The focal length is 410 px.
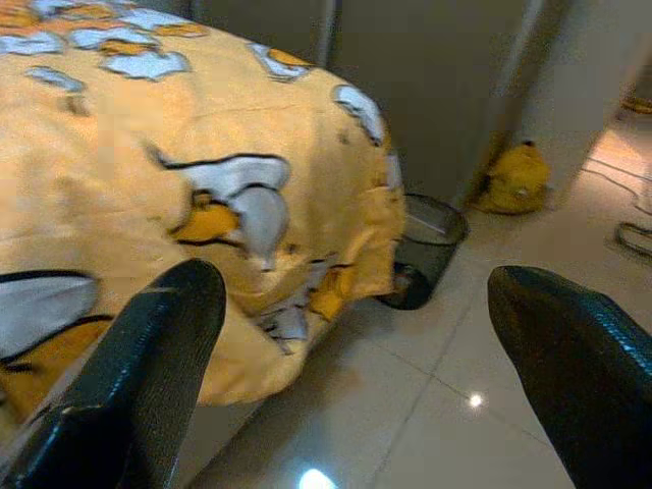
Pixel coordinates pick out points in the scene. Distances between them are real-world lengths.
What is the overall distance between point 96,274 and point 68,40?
1.463 feet

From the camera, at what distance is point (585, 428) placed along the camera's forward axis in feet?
0.233

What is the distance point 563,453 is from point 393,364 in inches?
37.53

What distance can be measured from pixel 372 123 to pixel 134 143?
41.2 centimetres

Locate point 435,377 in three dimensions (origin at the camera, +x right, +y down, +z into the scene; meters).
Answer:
(0.261, 0.324, 0.977)

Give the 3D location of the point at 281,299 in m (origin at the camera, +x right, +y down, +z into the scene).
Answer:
(-0.059, 0.079, 0.561)

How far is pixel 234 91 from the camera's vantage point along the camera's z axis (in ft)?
1.885

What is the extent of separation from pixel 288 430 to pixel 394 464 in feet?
0.718

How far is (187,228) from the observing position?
1.301 feet

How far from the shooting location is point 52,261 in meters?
0.324

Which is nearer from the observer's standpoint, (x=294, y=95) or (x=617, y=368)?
(x=617, y=368)

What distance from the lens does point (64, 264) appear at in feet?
1.087

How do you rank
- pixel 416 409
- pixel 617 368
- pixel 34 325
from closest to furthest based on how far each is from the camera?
pixel 617 368, pixel 34 325, pixel 416 409

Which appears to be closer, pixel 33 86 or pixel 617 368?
pixel 617 368

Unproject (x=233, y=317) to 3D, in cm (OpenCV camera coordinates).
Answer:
(-9.7, 8.1, 43.6)

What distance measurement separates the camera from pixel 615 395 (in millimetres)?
63

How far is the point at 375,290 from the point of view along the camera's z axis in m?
0.850

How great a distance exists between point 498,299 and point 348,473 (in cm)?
81.1

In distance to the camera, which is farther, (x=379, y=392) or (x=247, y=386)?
(x=379, y=392)

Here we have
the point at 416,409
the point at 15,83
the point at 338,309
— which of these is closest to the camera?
the point at 15,83

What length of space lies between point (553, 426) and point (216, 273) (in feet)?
0.261

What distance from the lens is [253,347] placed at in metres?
0.452

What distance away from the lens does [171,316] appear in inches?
2.82
